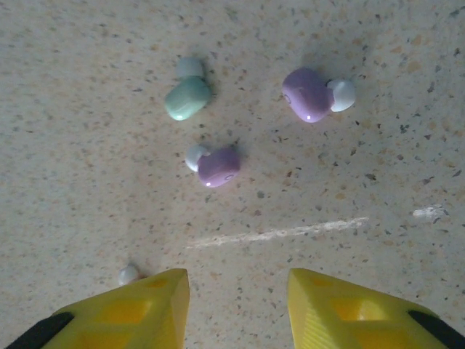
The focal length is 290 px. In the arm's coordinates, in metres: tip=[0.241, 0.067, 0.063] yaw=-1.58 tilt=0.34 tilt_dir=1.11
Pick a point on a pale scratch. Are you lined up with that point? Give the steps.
Pale scratch: pixel (277, 234)
Spot straight below the gripper: (270, 215)
Error right in the picture ≈ 0.004 m
Error up in the picture ≈ -0.010 m
Picture right, in the arm's axes = (cos(yaw), sin(yaw)) = (cos(-1.58), sin(-1.58)) = (-0.009, -1.000)
Picture up, in the arm's axes = (-sin(yaw), cos(yaw)) = (1.000, -0.009)
Move = error right · picture right + error up · picture up = 0.004 · (-0.009, -1.000) + (-0.010) · (1.000, -0.009) = (-0.010, -0.004) m
Target = tip + move = (0.241, 0.067) + (-0.010, -0.004) = (0.231, 0.063) m
Distance to move = √((-0.010)² + (-0.004)²) = 0.011 m
Lined up (within 0.02 m)? 0.011 < 0.02, so yes
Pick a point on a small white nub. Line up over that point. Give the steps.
Small white nub: pixel (128, 274)
Spot straight below the gripper: (270, 215)
Error right in the picture ≈ -0.090 m
Error up in the picture ≈ -0.052 m
Picture right, in the arm's axes = (cos(yaw), sin(yaw)) = (cos(-1.58), sin(-1.58)) = (-0.009, -1.000)
Picture up, in the arm's axes = (-sin(yaw), cos(yaw)) = (1.000, -0.009)
Move = error right · picture right + error up · picture up = -0.090 · (-0.009, -1.000) + (-0.052) · (1.000, -0.009) = (-0.051, 0.090) m
Target = tip + move = (0.241, 0.067) + (-0.051, 0.090) = (0.190, 0.157) m
Distance to move = √((-0.051)² + 0.090²) = 0.103 m
Lined up to begin with (within 0.02 m)? 0.103 ≥ 0.02, so no
